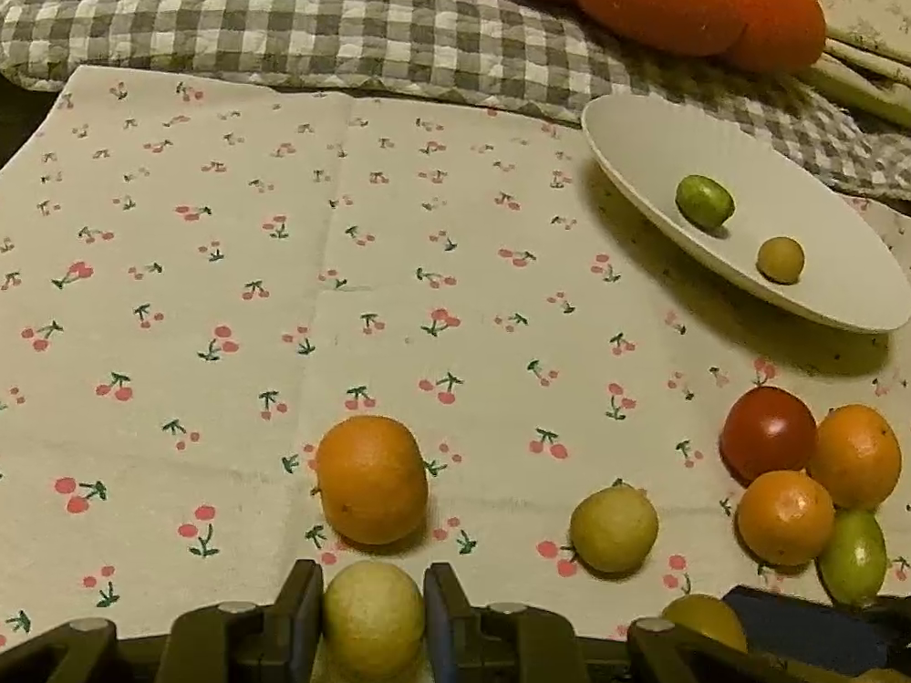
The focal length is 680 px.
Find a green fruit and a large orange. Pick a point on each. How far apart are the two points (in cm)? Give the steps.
Green fruit: pixel (851, 563), depth ~ 18.9 cm
Large orange: pixel (370, 465), depth ~ 18.0 cm
Gap in the image plane ~ 17.0 cm
Depth gap = 18.9 - 18.0 = 0.9 cm
Straight-line distance = sqrt(gap in the image plane**2 + depth gap**2) = sqrt(17.0**2 + 0.9**2) = 17.0 cm
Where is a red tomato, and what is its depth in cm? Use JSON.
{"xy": [771, 428], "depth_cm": 21.5}
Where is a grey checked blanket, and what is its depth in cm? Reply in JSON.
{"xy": [304, 0], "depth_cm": 38.5}
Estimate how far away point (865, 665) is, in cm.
13.2
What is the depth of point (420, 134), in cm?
38.0
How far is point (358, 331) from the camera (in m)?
0.258
